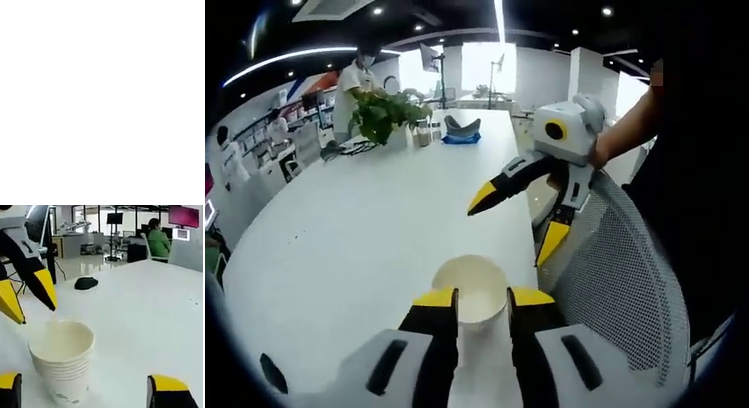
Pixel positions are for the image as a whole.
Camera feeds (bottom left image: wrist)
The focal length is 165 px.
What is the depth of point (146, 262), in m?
1.088
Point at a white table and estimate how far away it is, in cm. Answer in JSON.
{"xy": [193, 322], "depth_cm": 38.4}
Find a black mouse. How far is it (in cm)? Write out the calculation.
Pixel: (85, 283)
Opposite edges: (74, 283), (98, 283)
Span in pixels = 98 - 74 = 24 px
Real span ~ 9.3 cm
Distance = focal length * real span / span in pixels = 165 * 9.3 / 24 = 63.9 cm
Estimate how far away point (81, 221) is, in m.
5.103
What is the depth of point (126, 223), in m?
5.190
